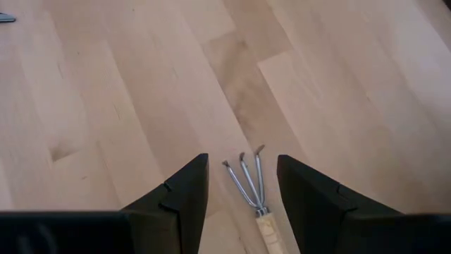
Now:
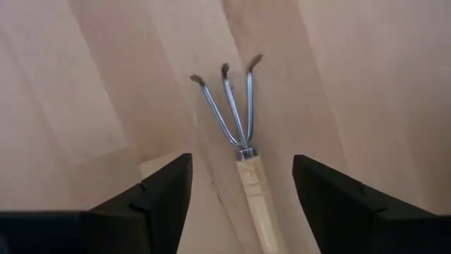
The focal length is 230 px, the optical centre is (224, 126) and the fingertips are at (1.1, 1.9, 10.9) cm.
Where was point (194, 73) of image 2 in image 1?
[223, 159]
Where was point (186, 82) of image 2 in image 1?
[216, 165]
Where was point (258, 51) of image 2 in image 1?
[262, 142]
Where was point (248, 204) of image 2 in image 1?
[268, 250]
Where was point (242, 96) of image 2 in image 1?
[254, 171]
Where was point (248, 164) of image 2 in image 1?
[264, 219]
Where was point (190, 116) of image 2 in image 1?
[220, 188]
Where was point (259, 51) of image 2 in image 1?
[263, 142]
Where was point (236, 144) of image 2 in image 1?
[254, 205]
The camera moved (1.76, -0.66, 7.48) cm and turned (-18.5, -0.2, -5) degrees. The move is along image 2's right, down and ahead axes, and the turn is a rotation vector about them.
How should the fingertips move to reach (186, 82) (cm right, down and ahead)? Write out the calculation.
Same point in image 1: (216, 165)
Lens distortion: small
Corrected for the turn = (216, 165) rotated by (18.5, 0.2, 5) degrees = (217, 89)
Parallax in x = 217 - 186 = 31 px
Pixels from centre = 217 - 224 = -7 px
Depth = (focal length × move right - pixels from centre × move ahead) / parallax = (230 × 1.76 - (-7) × 7.48) / 31 = (404.8 - (-52.36)) / 31 = 457.16 / 31 = 14.7 cm
Right of the camera = (x - centre x) × depth / focal length = (186 - 224) × 14.7 / 230 = -2.4 cm
Down from the camera = (y - centre y) × depth / focal length = (82 - 126) × 14.7 / 230 = -2.8 cm
From the fingertips = (right, down, depth) - fingertips = (-2.4, -2.8, 14.7) - (1.1, 1.9, 10.9) = (-3.5, -4.7, 3.8) cm
Between the fingers? no
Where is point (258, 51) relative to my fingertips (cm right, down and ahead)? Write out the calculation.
Same point in image 1: (262, 142)
Lens distortion: small
Corrected for the turn = (262, 142) rotated by (18.5, 0.2, 5) degrees = (266, 70)
Parallax in y = 70 - 51 = 19 px
Pixels from centre = 70 - 126 = -56 px
Depth = (focal length × move down - pixels from centre × move ahead) / parallax = (230 × (-0.66) - (-56) × 7.48) / 19 = (-151.8 - (-418.88)) / 19 = 267.08 / 19 = 14.1 cm
Right of the camera = (x - centre x) × depth / focal length = (258 - 224) × 14.1 / 230 = 2.1 cm
Down from the camera = (y - centre y) × depth / focal length = (51 - 126) × 14.1 / 230 = -4.6 cm
From the fingertips = (right, down, depth) - fingertips = (2.1, -4.6, 14.1) - (1.1, 1.9, 10.9) = (1.0, -6.5, 3.2) cm
Between the fingers? no
